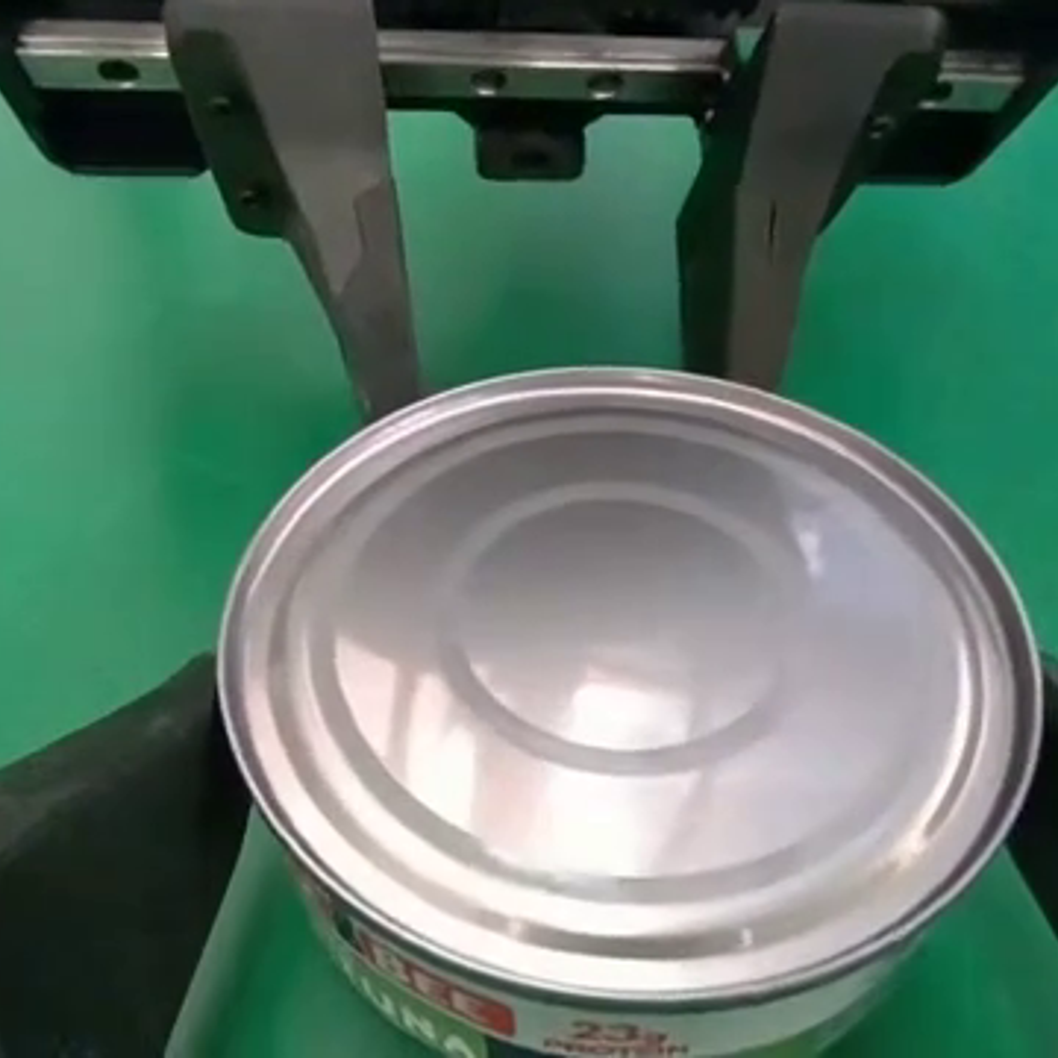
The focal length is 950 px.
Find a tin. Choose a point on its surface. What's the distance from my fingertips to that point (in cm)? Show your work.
Where the fingertips would meet: pixel (619, 694), depth ≈ 10.9 cm
Tin: pixel (630, 662), depth ≈ 9.1 cm
Forward = object depth - fingertip depth = 9.1 - 10.9 = -1.8 cm
Right of the fingertips ≈ -0.1 cm
Down from the fingertips ≈ -0.6 cm
Distance = √(forward² + right² + down²) = √((-1.8)² + (-0.1)² + (-0.6)²) = 1.9 cm
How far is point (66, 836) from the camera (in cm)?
6.9
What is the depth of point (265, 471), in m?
0.164
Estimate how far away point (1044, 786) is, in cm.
9.1
